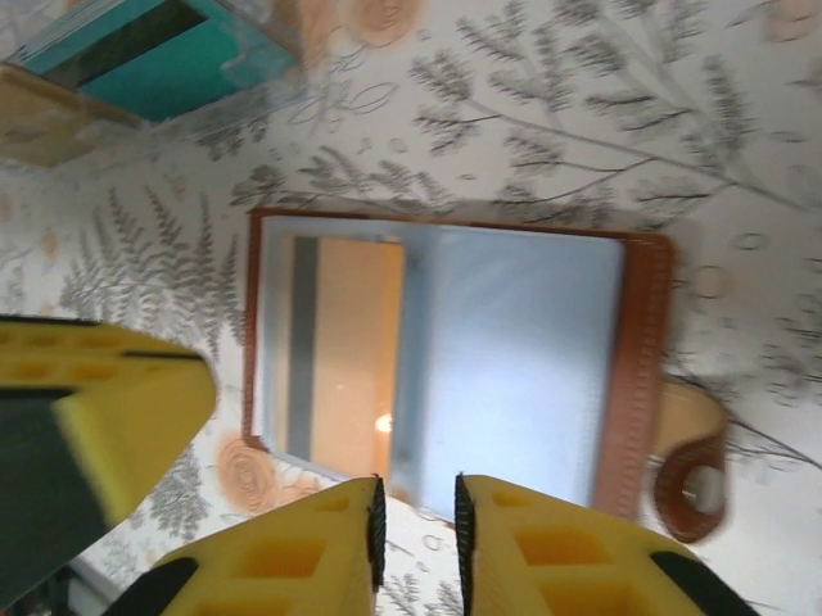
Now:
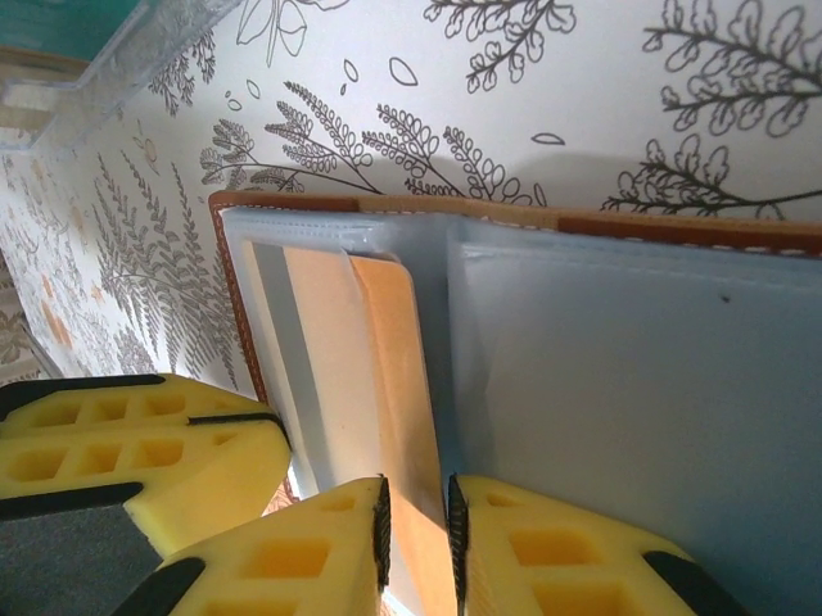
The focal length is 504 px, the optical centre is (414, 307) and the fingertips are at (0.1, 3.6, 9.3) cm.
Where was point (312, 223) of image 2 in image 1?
[346, 223]
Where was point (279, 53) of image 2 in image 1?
[319, 131]
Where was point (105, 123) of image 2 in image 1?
[133, 165]
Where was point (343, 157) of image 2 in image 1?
[355, 186]
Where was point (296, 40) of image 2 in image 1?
[333, 125]
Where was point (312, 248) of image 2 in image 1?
[348, 237]
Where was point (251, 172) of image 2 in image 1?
[279, 196]
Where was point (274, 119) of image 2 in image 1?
[307, 166]
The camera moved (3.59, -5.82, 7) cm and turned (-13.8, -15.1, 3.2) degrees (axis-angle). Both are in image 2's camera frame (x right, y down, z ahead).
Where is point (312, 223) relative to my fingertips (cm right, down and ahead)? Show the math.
Match in image 1: (346, 223)
Lens distortion: small
With the camera's turn undone = (346, 223) rotated by (13.8, 15.1, -3.2) degrees = (472, 91)
Disparity in x = 472 - 312 = 160 px
Pixels from centre = 472 - 414 = 58 px
Depth = (focal length · move right - pixels from centre · move ahead) / disparity = (504 · 3.59 - 58 · 7) / 160 = (1809.36 - 406) / 160 = 1403.36 / 160 = 8.8 cm
Right of the camera = (x - centre x) · depth / focal length = (312 - 414) · 8.8 / 504 = -1.8 cm
Down from the camera = (y - centre y) · depth / focal length = (223 - 307) · 8.8 / 504 = -1.5 cm
From the fingertips = (right, down, depth) - fingertips = (-1.8, -1.5, 8.8) - (0.1, 3.6, 9.3) = (-1.9, -5.1, -0.5) cm
Between the fingers? no
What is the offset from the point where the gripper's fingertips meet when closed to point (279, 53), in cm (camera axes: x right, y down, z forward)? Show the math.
Match in image 1: (319, 131)
Lens distortion: small
With the camera's turn undone = (319, 131) rotated by (13.8, 15.1, -3.2) degrees = (436, -14)
Disparity in x = 436 - 279 = 157 px
Pixels from centre = 436 - 414 = 22 px
Depth = (focal length · move right - pixels from centre · move ahead) / disparity = (504 · 3.59 - 22 · 7) / 157 = (1809.36 - 154) / 157 = 1655.36 / 157 = 10.5 cm
Right of the camera = (x - centre x) · depth / focal length = (279 - 414) · 10.5 / 504 = -2.8 cm
Down from the camera = (y - centre y) · depth / focal length = (53 - 307) · 10.5 / 504 = -5.3 cm
From the fingertips = (right, down, depth) - fingertips = (-2.8, -5.3, 10.5) - (0.1, 3.6, 9.3) = (-2.9, -8.9, 1.2) cm
Between the fingers? no
